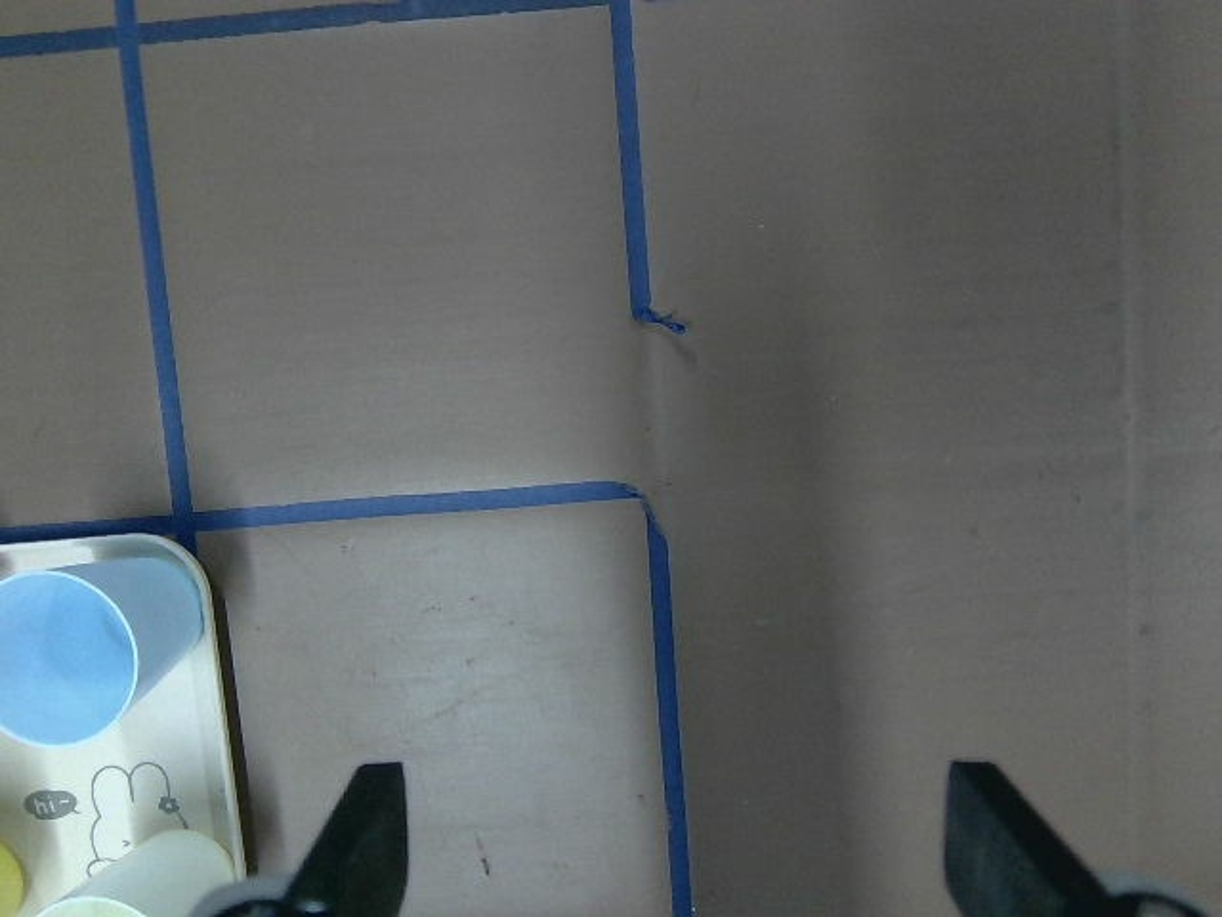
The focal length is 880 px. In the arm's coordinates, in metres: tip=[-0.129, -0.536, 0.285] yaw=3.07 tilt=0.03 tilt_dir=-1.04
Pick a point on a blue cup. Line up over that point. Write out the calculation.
Blue cup: pixel (69, 652)
Spot straight below the gripper: (650, 529)
Gap right in the image ≈ -0.284 m
Gap up in the image ≈ -0.054 m
Image right, in the arm's axes = (cos(yaw), sin(yaw)) = (cos(3.07), sin(3.07)) = (-0.997, 0.072)
Image up, in the arm's axes = (-sin(yaw), cos(yaw)) = (-0.072, -0.997)
Move = gap right × image right + gap up × image up = -0.284 × (-0.997, 0.072) + (-0.054) × (-0.072, -0.997) = (0.287, 0.033) m
New position = tip + move = (-0.129, -0.536) + (0.287, 0.033) = (0.158, -0.503) m
Distance to move = √(0.287² + 0.033²) = 0.289 m
Lined up to begin with (within 0.02 m)? 0.289 ≥ 0.02, so no
